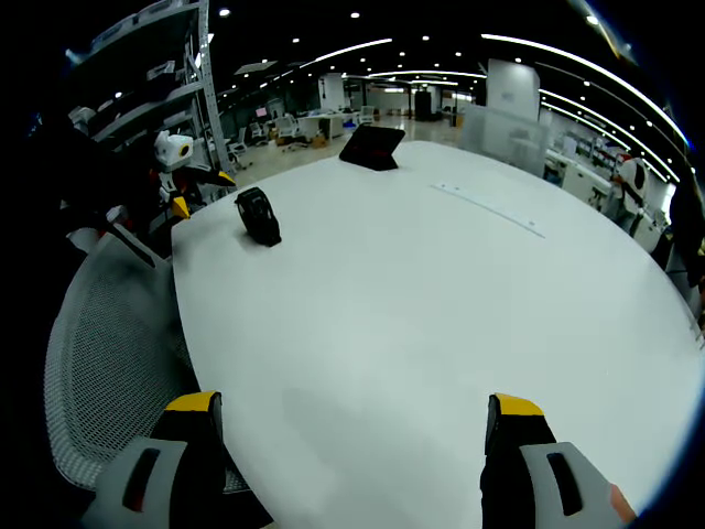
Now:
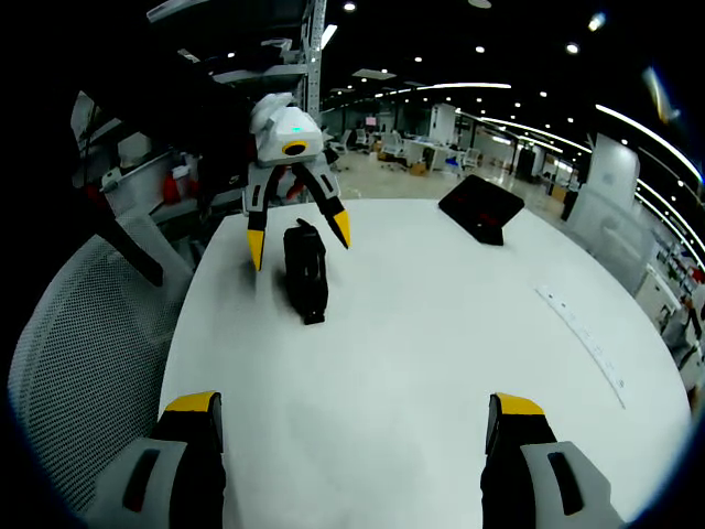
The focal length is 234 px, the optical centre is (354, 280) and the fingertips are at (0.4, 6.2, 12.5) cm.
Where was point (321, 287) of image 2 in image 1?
[273, 222]
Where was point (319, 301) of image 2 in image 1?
[274, 230]
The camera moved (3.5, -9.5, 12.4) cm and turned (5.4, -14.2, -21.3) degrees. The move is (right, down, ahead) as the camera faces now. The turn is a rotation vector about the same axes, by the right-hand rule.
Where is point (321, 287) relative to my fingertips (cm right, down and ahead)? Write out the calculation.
In image 1: (273, 222)
Lens distortion: too large to triangulate
Depth by eye ≈ 26.4 cm
Right of the camera = (x − centre x) × depth ÷ focal length = (321 − 354) × 26.4 ÷ 234 = -3.7 cm
Down from the camera = (y − centre y) × depth ÷ focal length = (287 − 280) × 26.4 ÷ 234 = 0.8 cm
From the fingertips = (right, down, depth) − fingertips = (-3.7, 0.8, 26.4) − (0.4, 6.2, 12.5) = (-4.1, -5.4, 13.9) cm
Between the fingers? no
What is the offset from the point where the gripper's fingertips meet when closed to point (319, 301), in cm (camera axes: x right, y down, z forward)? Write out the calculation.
In image 1: (274, 230)
Lens distortion: too large to triangulate
Depth by eye ≈ 26.5 cm
Right of the camera = (x − centre x) × depth ÷ focal length = (319 − 354) × 26.5 ÷ 234 = -4.0 cm
Down from the camera = (y − centre y) × depth ÷ focal length = (301 − 280) × 26.5 ÷ 234 = 2.4 cm
From the fingertips = (right, down, depth) − fingertips = (-4.0, 2.4, 26.5) − (0.4, 6.2, 12.5) = (-4.4, -3.8, 14.0) cm
Between the fingers? no
